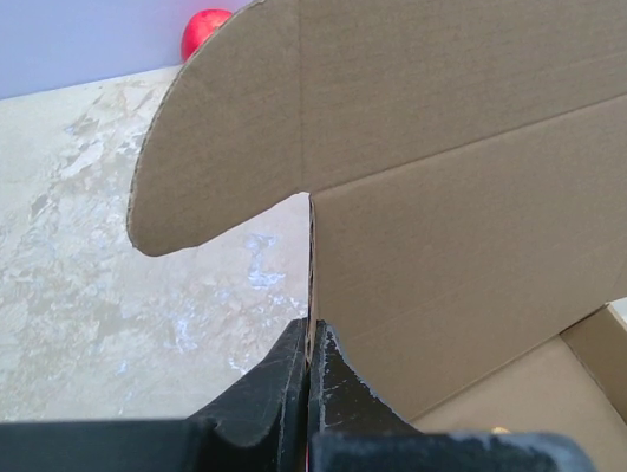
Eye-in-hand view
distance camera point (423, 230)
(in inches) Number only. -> 6.8
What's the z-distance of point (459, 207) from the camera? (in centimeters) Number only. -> 17.5
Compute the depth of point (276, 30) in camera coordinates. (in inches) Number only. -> 4.3
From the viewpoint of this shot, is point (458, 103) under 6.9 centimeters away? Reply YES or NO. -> NO
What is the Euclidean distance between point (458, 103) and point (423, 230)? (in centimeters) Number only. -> 4.9
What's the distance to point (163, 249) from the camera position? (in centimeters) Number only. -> 12.3
